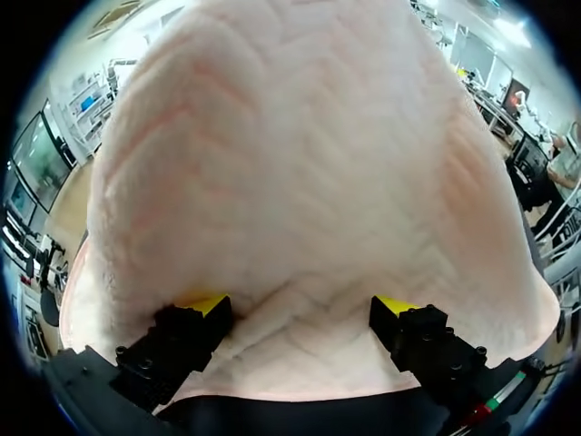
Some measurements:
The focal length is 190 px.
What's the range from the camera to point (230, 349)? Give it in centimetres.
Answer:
Approximately 9.4 cm.
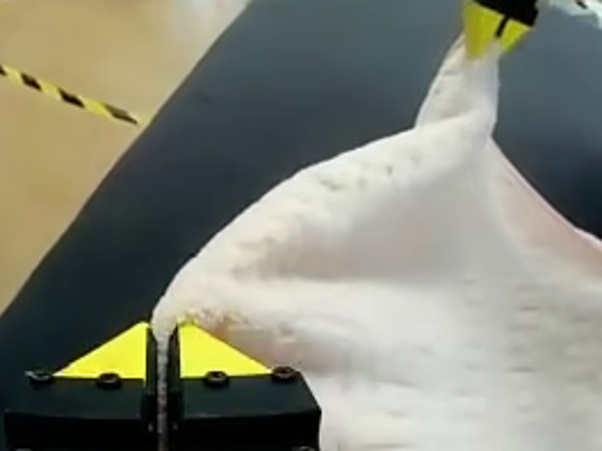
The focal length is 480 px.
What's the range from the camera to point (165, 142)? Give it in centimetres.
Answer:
Approximately 36.0 cm.
